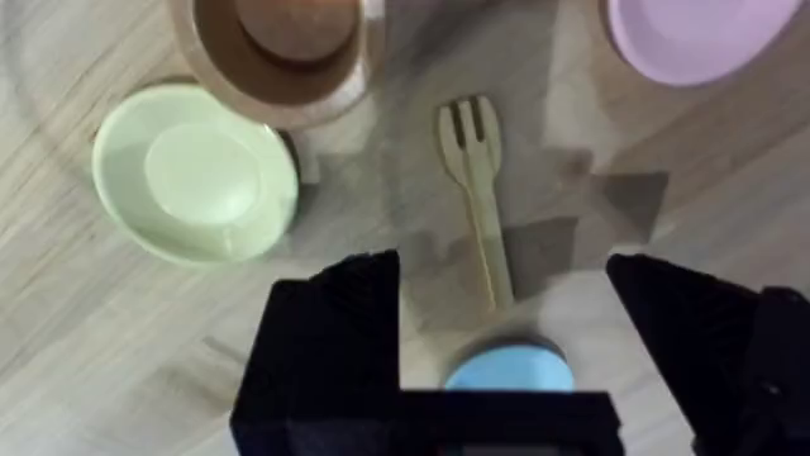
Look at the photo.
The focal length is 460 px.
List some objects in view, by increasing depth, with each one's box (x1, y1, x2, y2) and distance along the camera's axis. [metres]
- brown wooden bowl: [168, 0, 385, 128]; 0.142 m
- pink plate: [609, 0, 802, 86]; 0.186 m
- light green bowl: [92, 85, 299, 266]; 0.196 m
- wooden fork: [438, 96, 514, 310]; 0.199 m
- blue plate: [446, 345, 575, 391]; 0.266 m

